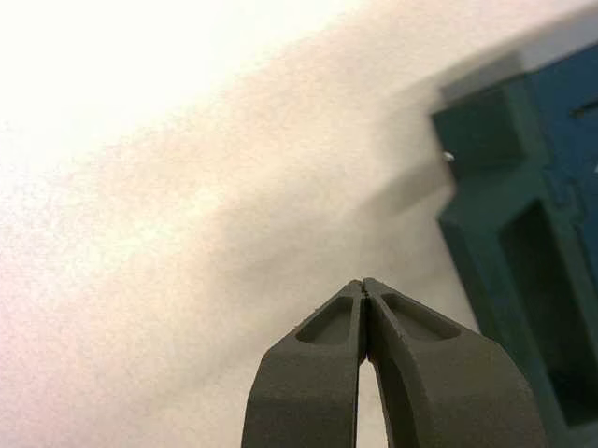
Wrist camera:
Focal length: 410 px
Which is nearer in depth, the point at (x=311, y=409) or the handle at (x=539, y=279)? point at (x=311, y=409)
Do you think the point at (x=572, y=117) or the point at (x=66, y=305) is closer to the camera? point at (x=572, y=117)
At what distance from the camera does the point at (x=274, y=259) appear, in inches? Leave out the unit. 9.6
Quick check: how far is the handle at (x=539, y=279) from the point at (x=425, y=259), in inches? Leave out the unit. 3.1
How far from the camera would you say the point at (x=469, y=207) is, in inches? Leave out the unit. 6.7
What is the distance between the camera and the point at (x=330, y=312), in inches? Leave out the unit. 4.2
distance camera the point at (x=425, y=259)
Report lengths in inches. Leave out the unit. 9.8
